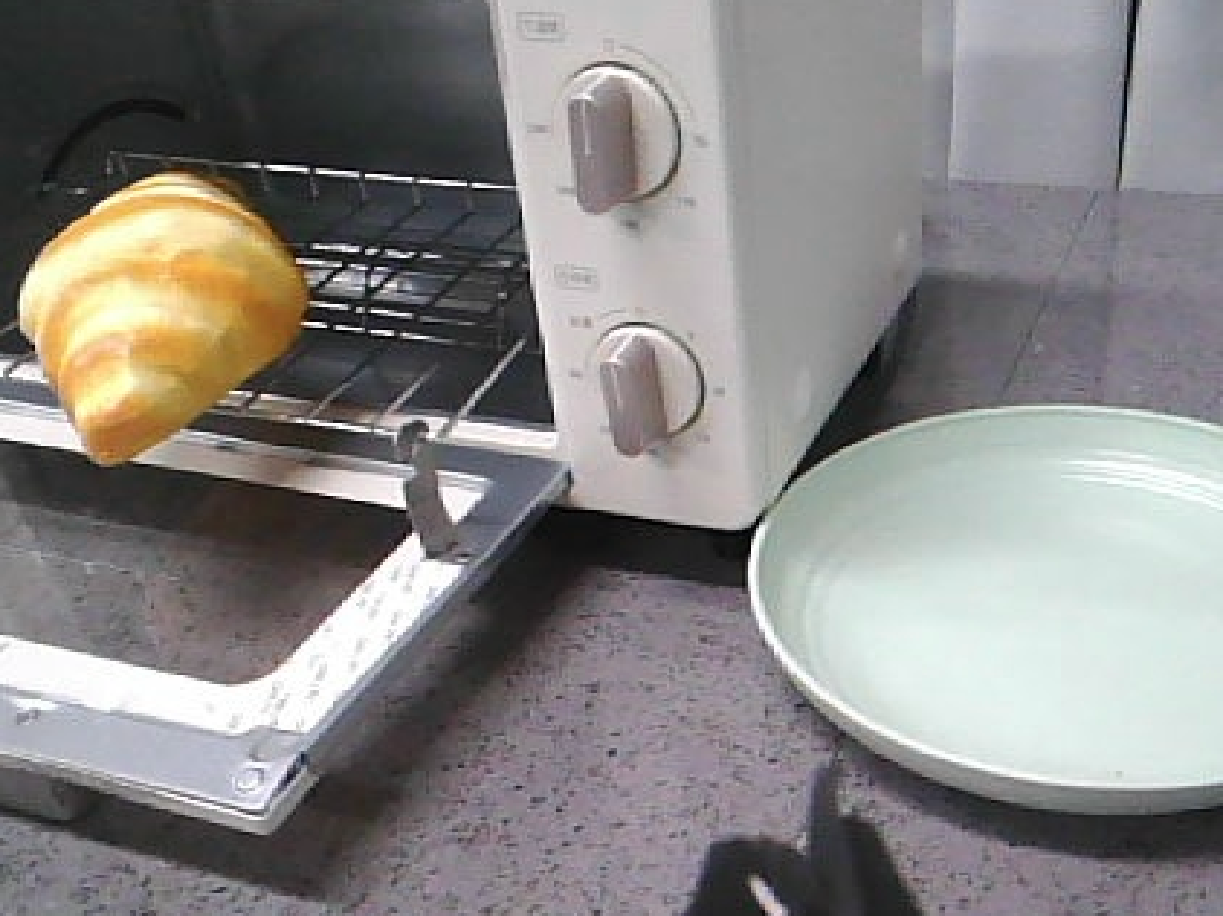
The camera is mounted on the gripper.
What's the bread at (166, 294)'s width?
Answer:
It measures about 3.0 inches.
